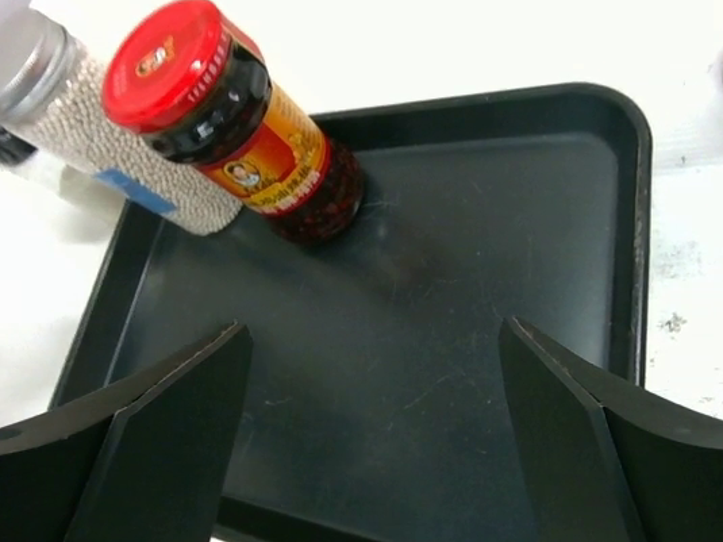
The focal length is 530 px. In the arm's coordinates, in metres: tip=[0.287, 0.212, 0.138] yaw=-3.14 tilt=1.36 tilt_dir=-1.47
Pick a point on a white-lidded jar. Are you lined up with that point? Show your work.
White-lidded jar: pixel (35, 79)
Where the gripper would land, going straight down: (493, 408)
Gap right in the image: about -0.157 m
Gap up in the image: about 0.135 m
Image right, in the arm's axes = (cos(yaw), sin(yaw)) = (cos(-3.14), sin(-3.14)) = (-1.000, -0.002)
Image up, in the arm's axes = (-sin(yaw), cos(yaw)) = (0.002, -1.000)
Move = gap right * image right + gap up * image up = -0.157 * (-1.000, -0.002) + 0.135 * (0.002, -1.000) = (0.157, -0.135) m
Target = tip + move = (0.287, 0.212) + (0.157, -0.135) = (0.444, 0.077) m
Distance to move = sqrt(0.157^2 + (-0.135)^2) = 0.207 m
Lined up (within 0.02 m)? 0.207 >= 0.02, so no
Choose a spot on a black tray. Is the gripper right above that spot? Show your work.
Black tray: pixel (507, 204)
Where the gripper would land, going straight down: (493, 408)
Gap right in the image: about 0.019 m
Gap up in the image: about 0.102 m
Image right, in the arm's axes = (cos(yaw), sin(yaw)) = (cos(-3.14), sin(-3.14)) = (-1.000, -0.002)
Image up, in the arm's axes = (-sin(yaw), cos(yaw)) = (0.002, -1.000)
Move = gap right * image right + gap up * image up = 0.019 * (-1.000, -0.002) + 0.102 * (0.002, -1.000) = (-0.019, -0.102) m
Target = tip + move = (0.287, 0.212) + (-0.019, -0.102) = (0.268, 0.110) m
Distance to move = sqrt((-0.019)^2 + (-0.102)^2) = 0.104 m
Lined up (within 0.02 m)? 0.104 >= 0.02, so no
